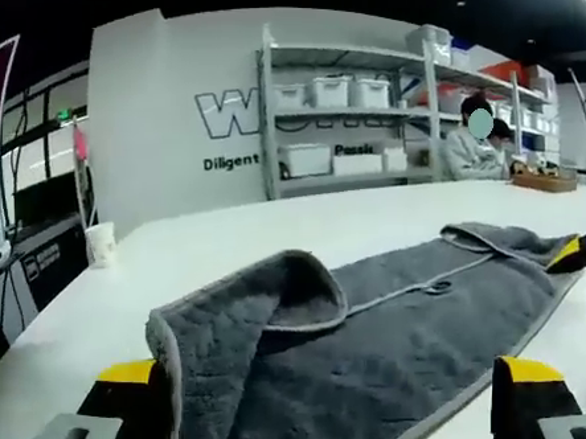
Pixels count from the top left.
<question>What is the distance between the camera and the surface at (x=316, y=360) in feet?</question>
<answer>0.7 feet</answer>
<question>In this picture, how far from the camera is the surface at (x=143, y=158) in feet?</question>
<answer>7.6 feet</answer>
<question>Okay, the surface at (x=221, y=185) versus the surface at (x=110, y=294): which one's closer to the camera?</question>
<answer>the surface at (x=110, y=294)</answer>
<question>Depth to the surface at (x=517, y=120), please. (Unit: feet)</question>
<answer>8.4 feet</answer>
